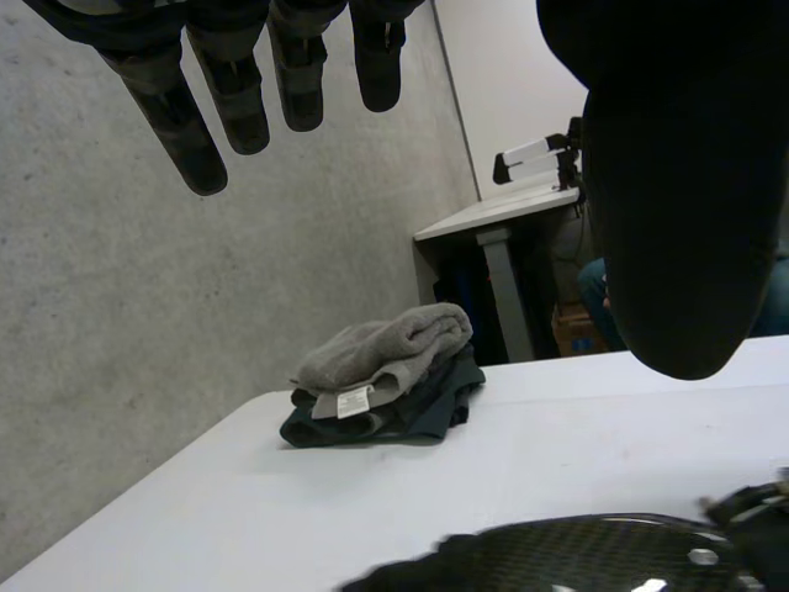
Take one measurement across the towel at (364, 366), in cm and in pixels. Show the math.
Actual size ≈ 24.7 cm
Edges: (299, 386), (471, 335)
Size in the image = √((471 − 299)² + (386 − 335)²) = 179 px
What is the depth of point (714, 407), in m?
0.471
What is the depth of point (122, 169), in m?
0.759
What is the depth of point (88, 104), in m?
0.724
